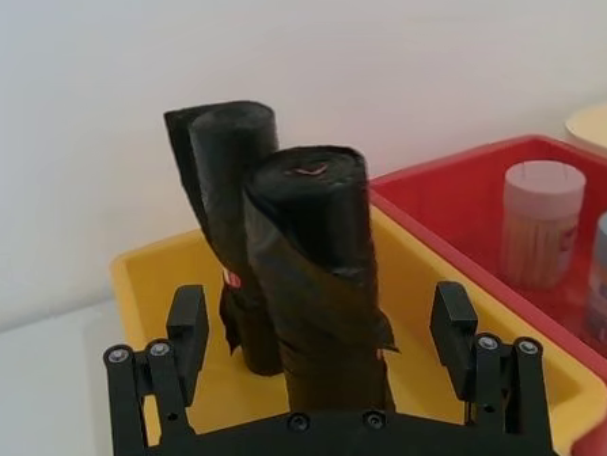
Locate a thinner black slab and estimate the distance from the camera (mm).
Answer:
(215, 177), 261 mm

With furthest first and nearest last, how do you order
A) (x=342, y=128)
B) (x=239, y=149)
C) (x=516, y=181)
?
1. (x=342, y=128)
2. (x=516, y=181)
3. (x=239, y=149)

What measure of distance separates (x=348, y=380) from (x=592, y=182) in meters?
0.276

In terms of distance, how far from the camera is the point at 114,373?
14.6cm

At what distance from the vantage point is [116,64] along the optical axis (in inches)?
14.14

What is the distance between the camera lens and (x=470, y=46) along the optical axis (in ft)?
1.564

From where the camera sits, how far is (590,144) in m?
0.405

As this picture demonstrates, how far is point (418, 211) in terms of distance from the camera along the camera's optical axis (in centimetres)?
43.6

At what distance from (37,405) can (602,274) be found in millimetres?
341

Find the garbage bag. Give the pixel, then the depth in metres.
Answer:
(314,243), 0.189 metres

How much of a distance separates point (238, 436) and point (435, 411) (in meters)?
0.209

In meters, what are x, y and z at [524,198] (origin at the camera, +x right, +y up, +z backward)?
(0.144, 0.019, -0.344)

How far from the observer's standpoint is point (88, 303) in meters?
0.411

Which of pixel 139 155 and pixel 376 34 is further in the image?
pixel 376 34

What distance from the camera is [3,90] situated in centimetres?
33.7

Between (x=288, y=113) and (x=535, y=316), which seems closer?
(x=535, y=316)

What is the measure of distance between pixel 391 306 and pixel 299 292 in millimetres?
173

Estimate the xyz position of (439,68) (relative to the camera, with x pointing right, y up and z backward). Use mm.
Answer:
(120, 140, -471)

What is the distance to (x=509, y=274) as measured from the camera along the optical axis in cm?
37.9
